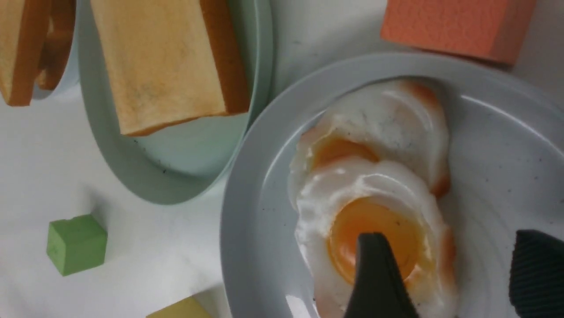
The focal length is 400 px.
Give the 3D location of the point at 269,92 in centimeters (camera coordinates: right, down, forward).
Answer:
(-1.1, -3.9, 21.0)

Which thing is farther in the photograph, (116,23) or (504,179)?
(116,23)

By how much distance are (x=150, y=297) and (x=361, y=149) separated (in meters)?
0.234

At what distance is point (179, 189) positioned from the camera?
0.848 ft

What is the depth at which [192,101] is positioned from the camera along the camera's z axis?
8.55 inches

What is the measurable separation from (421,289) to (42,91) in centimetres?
35.2

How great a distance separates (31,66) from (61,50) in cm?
2.6

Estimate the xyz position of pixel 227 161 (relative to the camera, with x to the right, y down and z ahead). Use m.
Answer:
(-0.037, -0.003, 0.232)

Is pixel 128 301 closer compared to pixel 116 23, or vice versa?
pixel 116 23

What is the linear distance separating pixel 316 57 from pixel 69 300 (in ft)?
1.306

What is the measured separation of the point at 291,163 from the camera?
19.5cm

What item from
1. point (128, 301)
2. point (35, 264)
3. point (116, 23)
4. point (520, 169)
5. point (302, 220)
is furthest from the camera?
point (35, 264)

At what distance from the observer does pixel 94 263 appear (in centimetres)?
35.7

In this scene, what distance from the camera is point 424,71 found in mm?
142

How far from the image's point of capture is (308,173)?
0.610 ft

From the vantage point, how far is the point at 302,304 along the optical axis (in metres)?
0.210

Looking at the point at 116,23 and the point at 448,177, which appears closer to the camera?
the point at 448,177

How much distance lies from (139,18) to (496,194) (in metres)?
0.210

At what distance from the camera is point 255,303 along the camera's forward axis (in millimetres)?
222

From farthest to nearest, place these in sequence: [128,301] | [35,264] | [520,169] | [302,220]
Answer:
[35,264] → [128,301] → [302,220] → [520,169]

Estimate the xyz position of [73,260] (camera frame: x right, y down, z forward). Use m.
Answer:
(-0.182, 0.079, 0.338)

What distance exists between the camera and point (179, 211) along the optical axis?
10.90 inches

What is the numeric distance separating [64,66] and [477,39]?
0.332 m
